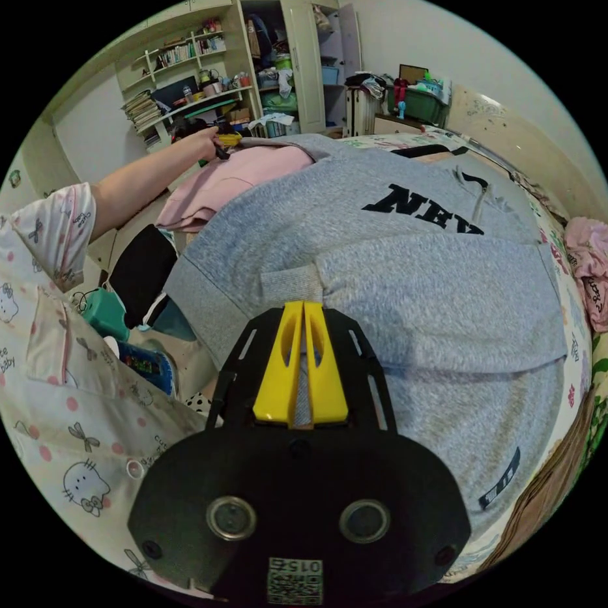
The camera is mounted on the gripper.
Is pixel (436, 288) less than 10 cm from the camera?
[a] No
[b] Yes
a
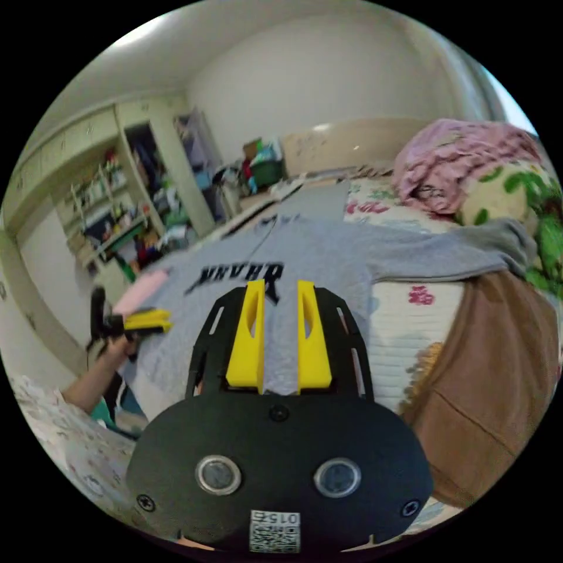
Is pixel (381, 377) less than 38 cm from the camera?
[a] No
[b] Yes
b
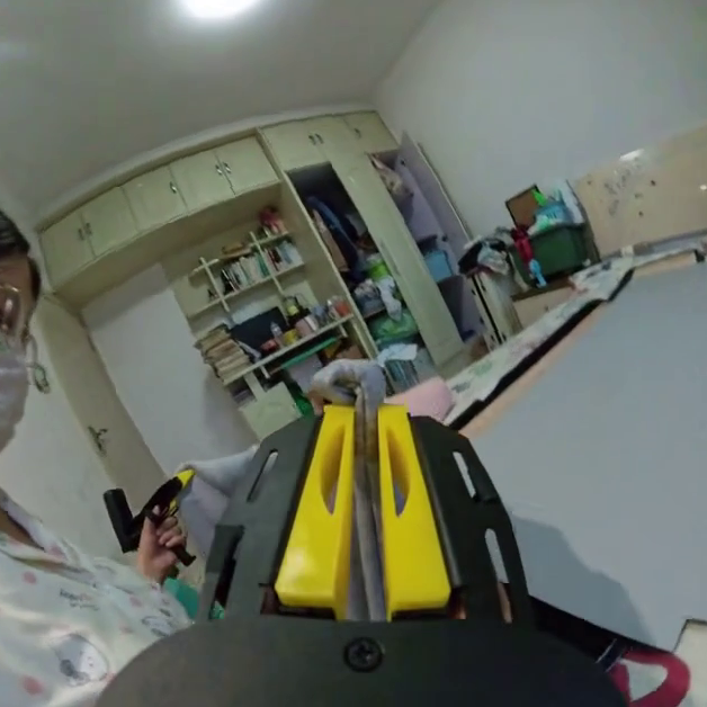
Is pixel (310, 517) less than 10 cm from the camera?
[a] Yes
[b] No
a
